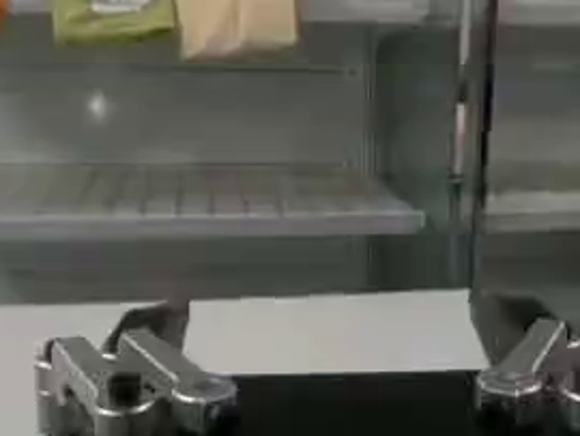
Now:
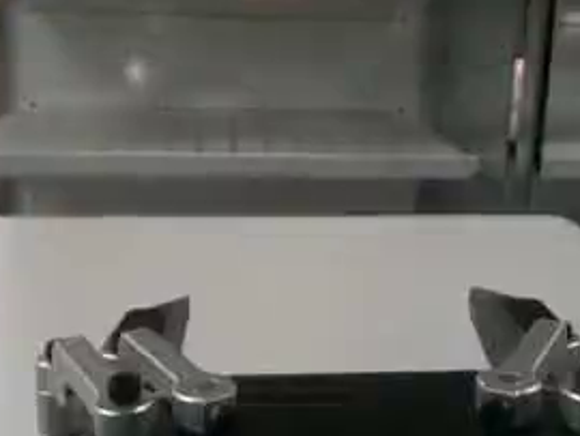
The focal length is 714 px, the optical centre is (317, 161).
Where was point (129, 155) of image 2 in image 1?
[70, 220]
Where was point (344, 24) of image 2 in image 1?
[291, 78]
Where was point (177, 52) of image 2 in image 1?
[122, 108]
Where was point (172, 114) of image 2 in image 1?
[118, 172]
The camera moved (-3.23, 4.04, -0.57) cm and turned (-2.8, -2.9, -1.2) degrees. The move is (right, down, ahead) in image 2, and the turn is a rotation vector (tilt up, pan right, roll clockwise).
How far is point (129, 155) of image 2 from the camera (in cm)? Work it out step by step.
Same point in image 1: (70, 220)
Lens distortion: small
With the camera's turn undone = (70, 220) rotated by (2.8, 2.9, 1.2) degrees = (110, 180)
Disparity in y = 180 - 155 = 25 px
Pixels from centre = 180 - 161 = 19 px
Depth = (focal length × move down - pixels from centre × move ahead) / disparity = (714 × 4.04 - 19 × (-0.57)) / 25 = (2884.56 - (-10.83)) / 25 = 2895.39 / 25 = 115.8 cm
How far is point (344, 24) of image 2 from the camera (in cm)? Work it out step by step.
Same point in image 1: (291, 78)
Lens distortion: small
With the camera's turn undone = (291, 78) rotated by (2.8, 2.9, 1.2) degrees = (329, 42)
Disparity in y = 42 - 24 = 18 px
Pixels from centre = 42 - 161 = -119 px
Depth = (focal length × move down - pixels from centre × move ahead) / disparity = (714 × 4.04 - (-119) × (-0.57)) / 18 = (2884.56 - 67.83) / 18 = 2816.73 / 18 = 156.5 cm
